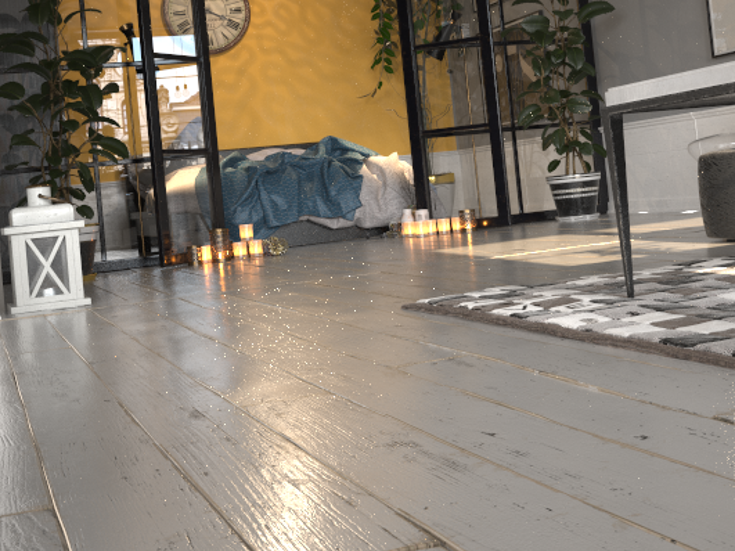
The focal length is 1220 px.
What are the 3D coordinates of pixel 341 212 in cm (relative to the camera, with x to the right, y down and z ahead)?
(-17, -42, 813)

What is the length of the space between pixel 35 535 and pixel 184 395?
87 cm

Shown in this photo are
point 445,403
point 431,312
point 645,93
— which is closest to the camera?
point 445,403

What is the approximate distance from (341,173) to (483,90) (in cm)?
119

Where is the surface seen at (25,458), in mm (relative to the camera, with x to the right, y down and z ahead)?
(-482, 255, 1824)

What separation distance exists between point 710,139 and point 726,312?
4157 mm

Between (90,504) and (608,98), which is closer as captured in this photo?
(90,504)

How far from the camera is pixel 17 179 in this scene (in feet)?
23.6

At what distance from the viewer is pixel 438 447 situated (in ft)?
5.18

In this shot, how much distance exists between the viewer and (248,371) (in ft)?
8.09

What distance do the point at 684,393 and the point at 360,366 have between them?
78 centimetres

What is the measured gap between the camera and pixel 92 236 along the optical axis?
6.62 metres

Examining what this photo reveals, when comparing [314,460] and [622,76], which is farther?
[622,76]

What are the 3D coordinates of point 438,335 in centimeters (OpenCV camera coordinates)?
(15, 13, 266)

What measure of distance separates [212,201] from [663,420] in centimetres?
606

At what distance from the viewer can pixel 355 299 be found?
3.79 m

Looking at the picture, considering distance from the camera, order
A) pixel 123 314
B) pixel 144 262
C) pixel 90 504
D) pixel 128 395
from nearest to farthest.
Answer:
pixel 90 504
pixel 128 395
pixel 123 314
pixel 144 262

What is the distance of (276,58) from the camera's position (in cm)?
1033

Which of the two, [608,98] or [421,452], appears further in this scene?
[608,98]

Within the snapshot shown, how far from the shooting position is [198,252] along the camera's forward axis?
7.06m

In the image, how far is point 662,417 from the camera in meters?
1.61

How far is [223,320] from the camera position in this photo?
141 inches

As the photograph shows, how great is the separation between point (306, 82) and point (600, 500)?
370 inches
